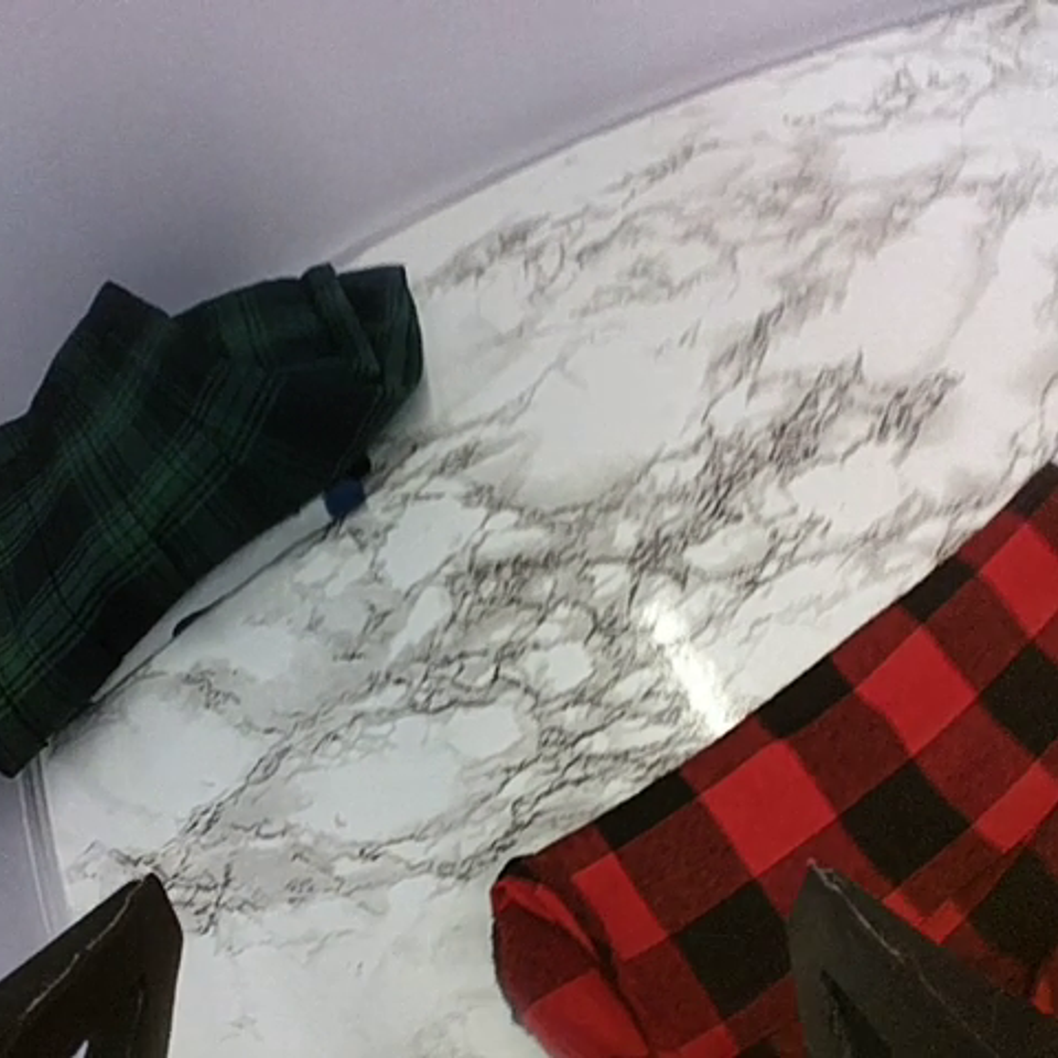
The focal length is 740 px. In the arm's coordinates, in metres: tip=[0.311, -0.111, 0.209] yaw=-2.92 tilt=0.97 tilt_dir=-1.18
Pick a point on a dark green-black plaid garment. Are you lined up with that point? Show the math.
Dark green-black plaid garment: at (177, 435)
Spot straight below the gripper: (608, 927)
Offset right in the picture ≈ -0.183 m
Offset up in the picture ≈ 0.219 m
Picture right, in the arm's axes = (cos(yaw), sin(yaw)) = (cos(-2.92), sin(-2.92)) = (-0.976, -0.220)
Picture up, in the arm's axes = (-sin(yaw), cos(yaw)) = (0.220, -0.976)
Move = offset right × picture right + offset up × picture up = -0.183 × (-0.976, -0.220) + 0.219 × (0.220, -0.976) = (0.227, -0.173) m
Target = tip + move = (0.311, -0.111) + (0.227, -0.173) = (0.538, -0.284) m
Distance to move = √(0.227² + (-0.173)²) = 0.285 m
Lined up (within 0.02 m)? 0.285 ≥ 0.02, so no
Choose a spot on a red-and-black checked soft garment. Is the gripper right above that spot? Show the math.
Red-and-black checked soft garment: at (970, 759)
Spot straight below the gripper: (608, 927)
Offset right in the picture ≈ 0.150 m
Offset up in the picture ≈ 0.044 m
Picture right, in the arm's axes = (cos(yaw), sin(yaw)) = (cos(-2.92), sin(-2.92)) = (-0.976, -0.220)
Picture up, in the arm's axes = (-sin(yaw), cos(yaw)) = (0.220, -0.976)
Move = offset right × picture right + offset up × picture up = 0.150 × (-0.976, -0.220) + 0.044 × (0.220, -0.976) = (-0.137, -0.076) m
Target = tip + move = (0.311, -0.111) + (-0.137, -0.076) = (0.174, -0.187) m
Distance to move = √((-0.137)² + (-0.076)²) = 0.157 m
Lined up (within 0.02 m)? 0.157 ≥ 0.02, so no
